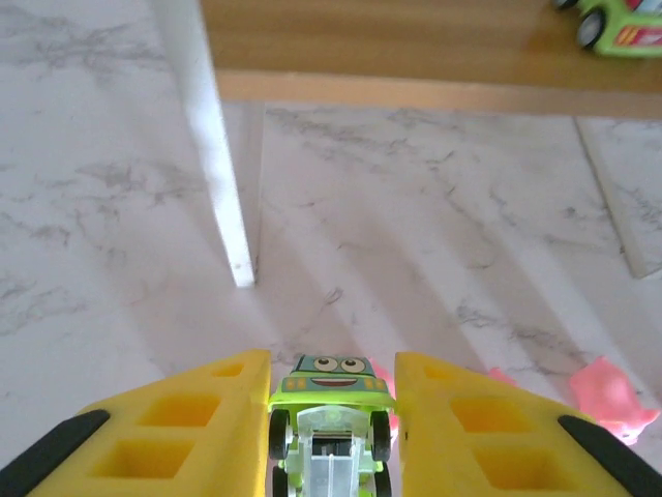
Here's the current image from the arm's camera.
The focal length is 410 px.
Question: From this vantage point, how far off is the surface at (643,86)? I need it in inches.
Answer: The camera is 5.3 inches from the surface at (643,86).

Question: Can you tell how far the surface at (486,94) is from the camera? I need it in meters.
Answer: 0.131 meters or so.

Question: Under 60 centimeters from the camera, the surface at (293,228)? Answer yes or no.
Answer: yes

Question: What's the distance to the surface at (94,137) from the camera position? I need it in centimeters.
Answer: About 30.2 centimeters.

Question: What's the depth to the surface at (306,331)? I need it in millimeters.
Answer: It's about 252 millimeters away.

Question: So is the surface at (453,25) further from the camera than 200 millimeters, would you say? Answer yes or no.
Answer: no

